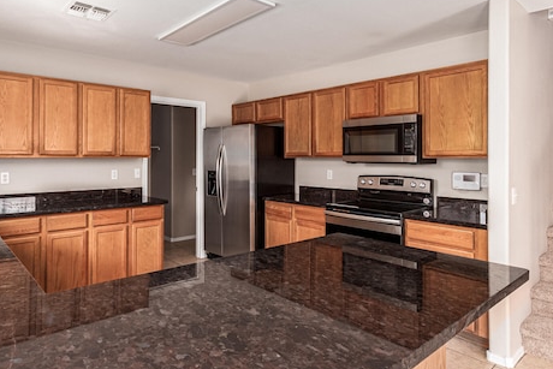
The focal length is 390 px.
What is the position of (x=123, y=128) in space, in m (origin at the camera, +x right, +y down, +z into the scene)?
(-1.58, -0.58, 3.83)

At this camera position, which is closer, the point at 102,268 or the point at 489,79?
the point at 489,79

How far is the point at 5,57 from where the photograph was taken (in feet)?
11.0

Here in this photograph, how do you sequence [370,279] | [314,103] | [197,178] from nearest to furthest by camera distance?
1. [370,279]
2. [314,103]
3. [197,178]

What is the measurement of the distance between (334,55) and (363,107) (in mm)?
668

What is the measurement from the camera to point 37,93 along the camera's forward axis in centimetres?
327

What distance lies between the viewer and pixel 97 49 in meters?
3.65

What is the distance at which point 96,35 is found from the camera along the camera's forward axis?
3.19m

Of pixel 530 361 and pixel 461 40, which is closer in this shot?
pixel 530 361

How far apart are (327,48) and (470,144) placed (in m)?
1.56

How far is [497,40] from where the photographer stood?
8.64ft

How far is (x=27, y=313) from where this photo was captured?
3.20 ft

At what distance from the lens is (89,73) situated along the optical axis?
12.7ft

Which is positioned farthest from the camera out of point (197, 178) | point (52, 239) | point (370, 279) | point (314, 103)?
point (197, 178)

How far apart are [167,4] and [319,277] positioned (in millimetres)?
2196

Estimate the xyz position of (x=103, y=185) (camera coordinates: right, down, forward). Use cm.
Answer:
(-186, 1, 405)

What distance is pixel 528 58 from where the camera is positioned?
2.87 meters

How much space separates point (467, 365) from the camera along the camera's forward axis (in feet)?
9.00

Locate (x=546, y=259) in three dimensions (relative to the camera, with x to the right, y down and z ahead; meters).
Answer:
(2.10, 0.57, 3.26)

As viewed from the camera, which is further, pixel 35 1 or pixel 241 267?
pixel 35 1

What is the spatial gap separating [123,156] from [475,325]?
11.2ft

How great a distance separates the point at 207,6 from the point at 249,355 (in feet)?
8.09

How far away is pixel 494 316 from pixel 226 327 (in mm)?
2472
